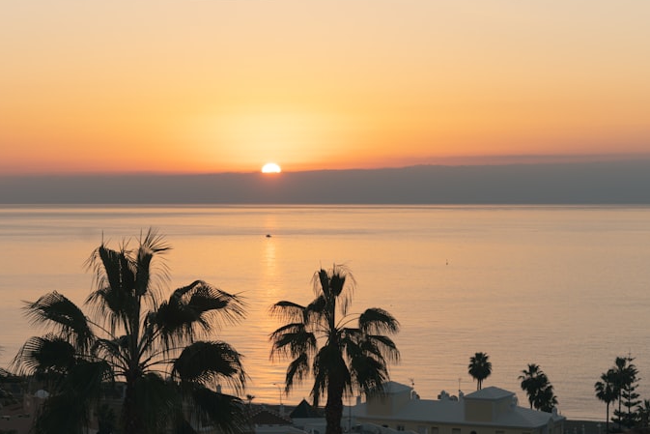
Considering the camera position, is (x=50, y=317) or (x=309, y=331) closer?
(x=50, y=317)

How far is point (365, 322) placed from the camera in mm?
24565

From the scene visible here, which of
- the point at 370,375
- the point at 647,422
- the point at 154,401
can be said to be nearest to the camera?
the point at 154,401

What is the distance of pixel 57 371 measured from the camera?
1600cm

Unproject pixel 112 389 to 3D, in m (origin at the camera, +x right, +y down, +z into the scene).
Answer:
(-2.90, 2.35, 16.23)

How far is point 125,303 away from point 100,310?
1.57ft

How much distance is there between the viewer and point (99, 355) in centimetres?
1602

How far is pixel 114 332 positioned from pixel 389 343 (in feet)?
30.5

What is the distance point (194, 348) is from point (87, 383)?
150 cm

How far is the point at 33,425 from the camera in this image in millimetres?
16080

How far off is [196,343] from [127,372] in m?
1.00

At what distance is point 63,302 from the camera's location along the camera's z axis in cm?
1603

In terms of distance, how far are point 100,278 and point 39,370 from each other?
1.54 metres

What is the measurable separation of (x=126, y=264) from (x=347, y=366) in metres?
9.43

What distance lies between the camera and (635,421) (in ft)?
241

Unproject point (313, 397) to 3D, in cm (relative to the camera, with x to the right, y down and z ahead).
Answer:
(-24, 378, 2508)

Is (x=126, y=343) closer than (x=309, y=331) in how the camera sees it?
Yes

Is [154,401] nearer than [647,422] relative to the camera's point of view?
Yes

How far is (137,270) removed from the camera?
1641cm

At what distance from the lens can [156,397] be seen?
15.3m

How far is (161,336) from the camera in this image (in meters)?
16.2

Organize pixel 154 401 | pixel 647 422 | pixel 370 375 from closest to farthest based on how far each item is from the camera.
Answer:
pixel 154 401
pixel 370 375
pixel 647 422

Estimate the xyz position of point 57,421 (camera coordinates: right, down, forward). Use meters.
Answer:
(-3.42, 2.62, 15.14)
